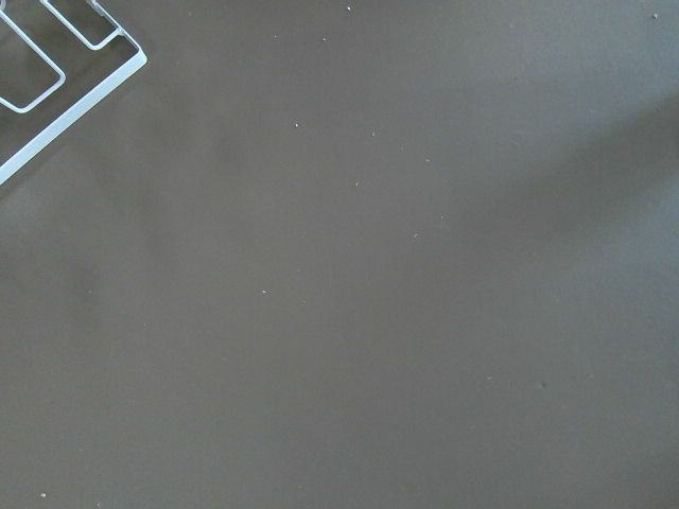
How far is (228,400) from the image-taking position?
34.9 centimetres

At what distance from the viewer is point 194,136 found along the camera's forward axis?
37.8 centimetres

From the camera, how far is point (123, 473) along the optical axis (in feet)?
1.107

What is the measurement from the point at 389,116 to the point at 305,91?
0.070 meters

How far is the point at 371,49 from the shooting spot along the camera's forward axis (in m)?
0.398

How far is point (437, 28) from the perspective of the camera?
1.325 feet

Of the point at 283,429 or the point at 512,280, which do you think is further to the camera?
the point at 512,280

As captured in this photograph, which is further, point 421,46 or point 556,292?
point 421,46

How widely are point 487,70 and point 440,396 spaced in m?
0.260

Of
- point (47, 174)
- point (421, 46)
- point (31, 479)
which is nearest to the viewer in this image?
point (31, 479)

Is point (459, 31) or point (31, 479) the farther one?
point (459, 31)

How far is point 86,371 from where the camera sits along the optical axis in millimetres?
347

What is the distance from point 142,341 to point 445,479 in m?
0.235

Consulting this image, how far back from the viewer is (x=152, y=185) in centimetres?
37.1

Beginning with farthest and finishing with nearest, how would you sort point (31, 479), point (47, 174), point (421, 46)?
point (421, 46)
point (47, 174)
point (31, 479)

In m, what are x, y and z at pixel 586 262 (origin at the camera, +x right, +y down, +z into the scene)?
(0.188, 0.004, 0.378)

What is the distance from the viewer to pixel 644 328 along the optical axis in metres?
0.372

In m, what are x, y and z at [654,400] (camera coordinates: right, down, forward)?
(0.232, 0.106, 0.363)

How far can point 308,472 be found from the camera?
34.3cm

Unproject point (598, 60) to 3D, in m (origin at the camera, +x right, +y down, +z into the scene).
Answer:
(0.214, -0.163, 0.407)

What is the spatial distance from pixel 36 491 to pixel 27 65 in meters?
0.314

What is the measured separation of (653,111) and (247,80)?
0.329m

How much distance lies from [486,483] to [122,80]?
404 millimetres
